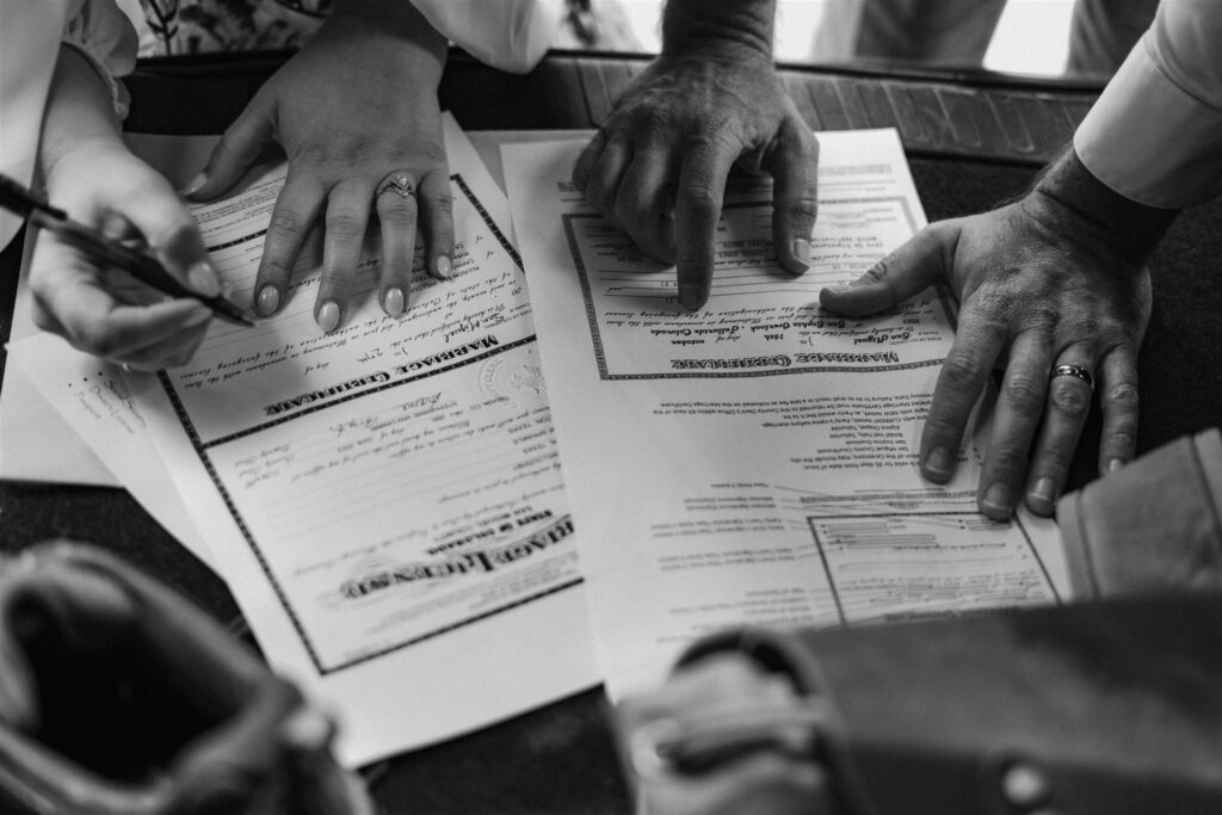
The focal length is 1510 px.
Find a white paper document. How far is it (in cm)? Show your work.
Location: (384, 481)
Endpoints: (282, 168), (462, 730)
Span in the image = √((462 - 282)² + (730 - 168)²) = 590 px
True span ≈ 27.5 cm
Depth = focal length × true span / span in the image = 1510 × 27.5 / 590 = 70.4 cm
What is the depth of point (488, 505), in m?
0.700
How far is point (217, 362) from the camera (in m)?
0.752
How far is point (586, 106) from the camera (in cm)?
91.5
